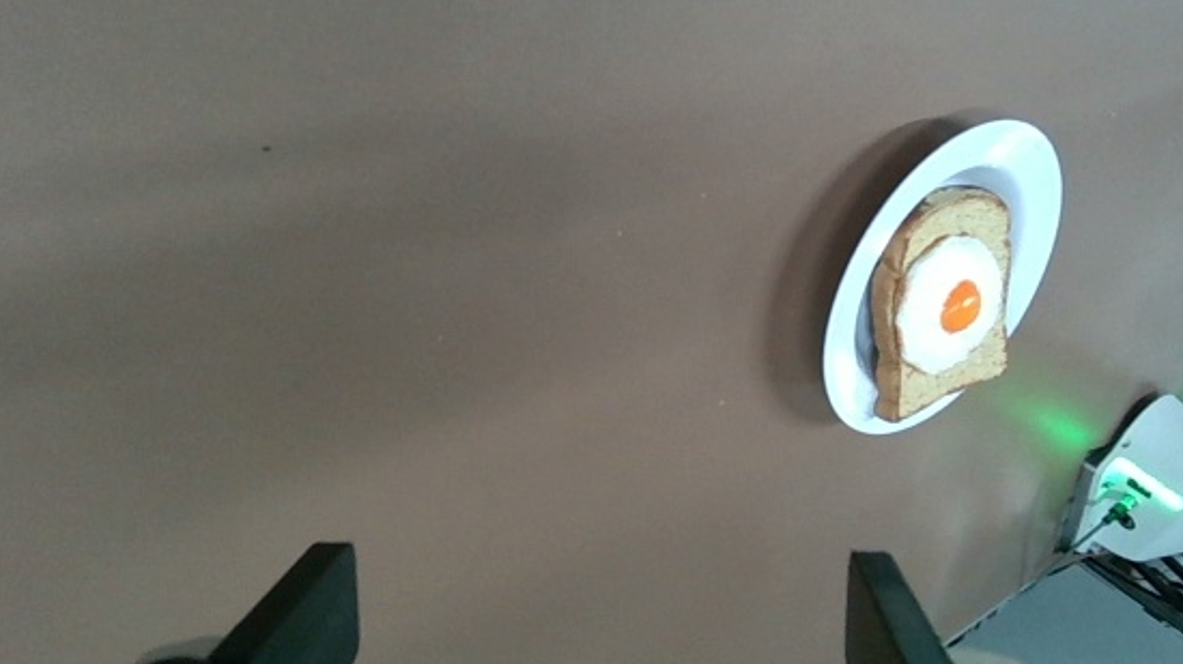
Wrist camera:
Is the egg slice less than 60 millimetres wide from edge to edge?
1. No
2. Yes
1. No
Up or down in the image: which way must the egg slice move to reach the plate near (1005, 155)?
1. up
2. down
1. up
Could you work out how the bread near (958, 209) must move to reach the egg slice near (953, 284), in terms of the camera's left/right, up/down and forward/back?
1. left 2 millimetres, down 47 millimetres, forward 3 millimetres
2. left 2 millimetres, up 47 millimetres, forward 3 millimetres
1. left 2 millimetres, down 47 millimetres, forward 3 millimetres
